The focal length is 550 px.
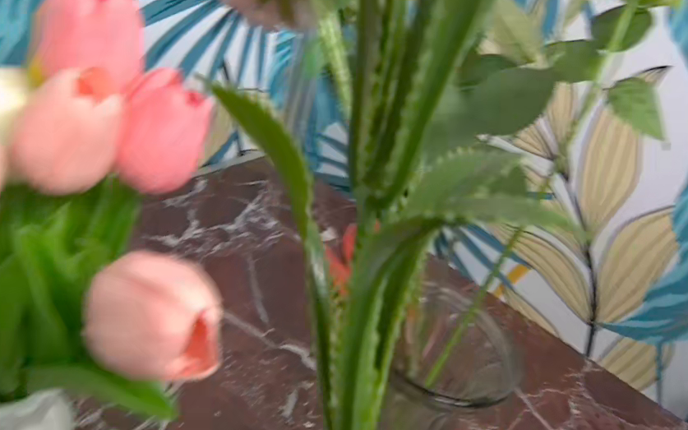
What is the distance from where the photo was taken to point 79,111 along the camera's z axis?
0.589 ft

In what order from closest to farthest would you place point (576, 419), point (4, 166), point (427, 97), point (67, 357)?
point (427, 97), point (4, 166), point (67, 357), point (576, 419)

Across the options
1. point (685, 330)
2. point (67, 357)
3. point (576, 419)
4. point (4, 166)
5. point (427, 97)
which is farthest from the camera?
point (685, 330)

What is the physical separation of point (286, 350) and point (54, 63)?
16.95 inches

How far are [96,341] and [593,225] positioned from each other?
0.706 m

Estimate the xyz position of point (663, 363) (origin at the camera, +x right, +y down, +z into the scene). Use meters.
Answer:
(0.423, 0.183, 0.740)

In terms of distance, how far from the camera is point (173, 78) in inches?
8.37

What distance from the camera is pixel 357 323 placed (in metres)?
0.093

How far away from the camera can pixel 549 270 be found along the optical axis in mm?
794

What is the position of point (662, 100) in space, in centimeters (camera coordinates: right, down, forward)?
(38.2, -12.9, 65.6)

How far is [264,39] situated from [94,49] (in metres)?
0.689

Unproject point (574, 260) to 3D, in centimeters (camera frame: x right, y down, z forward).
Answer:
(31.9, 5.7, 76.9)

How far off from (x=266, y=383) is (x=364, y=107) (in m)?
0.487

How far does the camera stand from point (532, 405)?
2.050 feet

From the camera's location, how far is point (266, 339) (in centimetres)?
58.8

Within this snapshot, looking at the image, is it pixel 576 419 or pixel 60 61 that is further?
pixel 576 419

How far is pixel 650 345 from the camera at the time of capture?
74.3 centimetres

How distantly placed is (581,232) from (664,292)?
0.120 m

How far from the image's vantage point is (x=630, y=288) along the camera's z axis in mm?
738

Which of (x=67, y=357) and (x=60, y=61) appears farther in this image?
(x=67, y=357)

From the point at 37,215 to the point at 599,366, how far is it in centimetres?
70.6

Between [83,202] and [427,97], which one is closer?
[427,97]

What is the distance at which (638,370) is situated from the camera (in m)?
0.761
